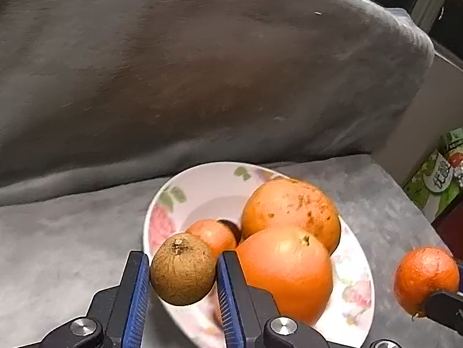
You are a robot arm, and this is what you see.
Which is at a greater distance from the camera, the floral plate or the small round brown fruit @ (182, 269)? the floral plate
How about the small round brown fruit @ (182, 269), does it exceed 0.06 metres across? nope
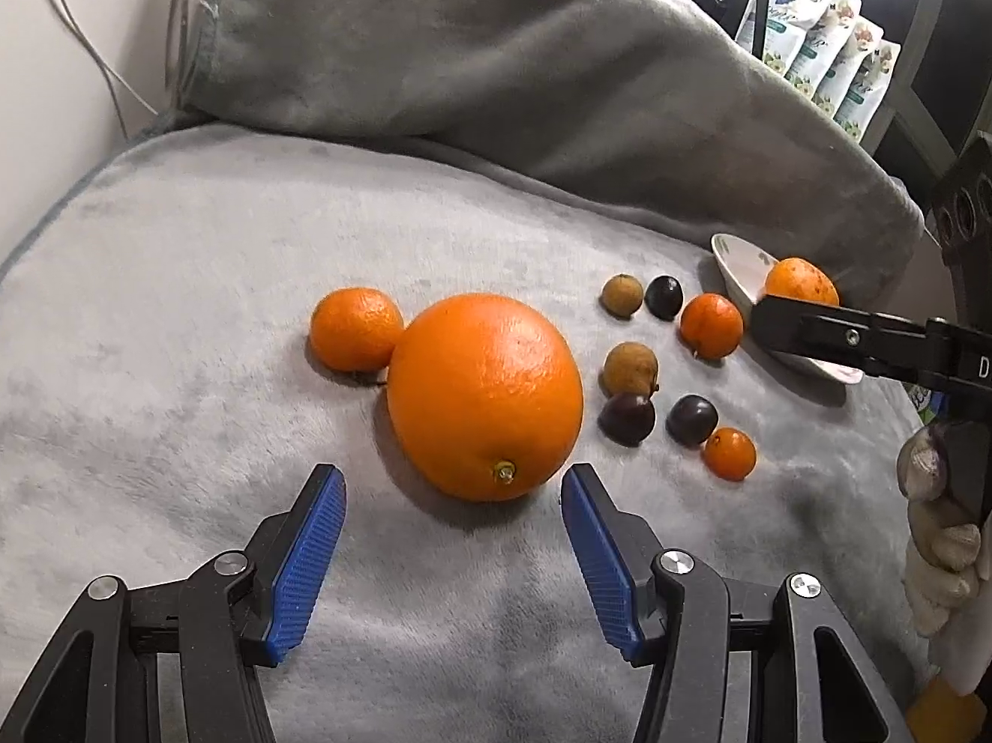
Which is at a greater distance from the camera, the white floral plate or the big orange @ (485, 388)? the white floral plate
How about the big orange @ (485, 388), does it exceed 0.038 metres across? yep
